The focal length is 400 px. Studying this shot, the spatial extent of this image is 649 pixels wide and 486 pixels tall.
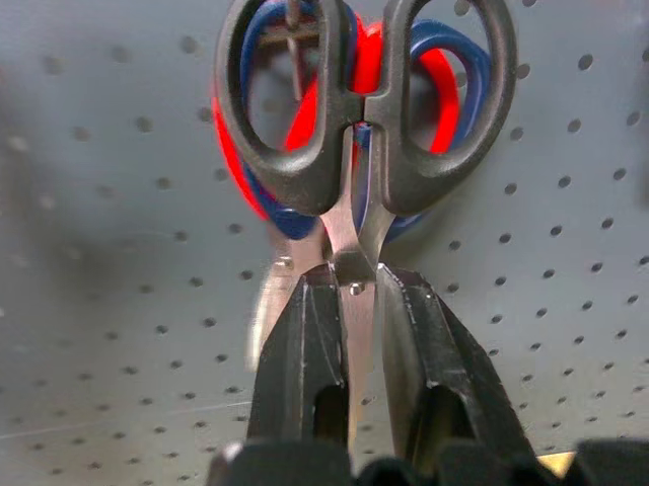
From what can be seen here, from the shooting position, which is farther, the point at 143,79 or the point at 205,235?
the point at 205,235

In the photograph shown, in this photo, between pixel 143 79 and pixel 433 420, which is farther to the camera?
pixel 143 79

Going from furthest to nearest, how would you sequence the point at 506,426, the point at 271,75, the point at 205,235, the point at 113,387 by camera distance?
the point at 113,387 → the point at 205,235 → the point at 271,75 → the point at 506,426

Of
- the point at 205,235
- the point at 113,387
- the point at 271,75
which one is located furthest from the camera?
the point at 113,387

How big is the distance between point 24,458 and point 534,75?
0.38 m

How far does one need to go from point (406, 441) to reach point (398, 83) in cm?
7.0

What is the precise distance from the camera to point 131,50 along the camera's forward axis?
0.495ft

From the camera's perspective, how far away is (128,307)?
20.9cm

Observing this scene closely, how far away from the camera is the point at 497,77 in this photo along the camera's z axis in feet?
0.31

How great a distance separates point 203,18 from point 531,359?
0.845 ft

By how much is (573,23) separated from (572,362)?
19.9 cm

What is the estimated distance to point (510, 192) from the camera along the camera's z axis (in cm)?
19.3

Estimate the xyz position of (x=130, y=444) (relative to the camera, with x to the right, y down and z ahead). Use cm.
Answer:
(-13.1, 13.5, 26.7)

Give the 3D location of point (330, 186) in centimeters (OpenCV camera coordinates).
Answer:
(0.1, -1.3, 8.7)

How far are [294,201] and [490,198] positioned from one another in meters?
0.14

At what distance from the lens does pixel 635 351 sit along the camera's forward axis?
252 millimetres

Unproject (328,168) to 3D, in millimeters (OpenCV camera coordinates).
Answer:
(1, -16, 85)

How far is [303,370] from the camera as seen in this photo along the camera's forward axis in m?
0.07

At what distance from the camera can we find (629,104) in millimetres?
177

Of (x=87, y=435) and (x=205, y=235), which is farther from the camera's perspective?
(x=87, y=435)

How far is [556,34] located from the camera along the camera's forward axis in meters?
0.16

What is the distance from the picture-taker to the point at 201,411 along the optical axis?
0.832ft

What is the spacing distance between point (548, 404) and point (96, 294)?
291 mm
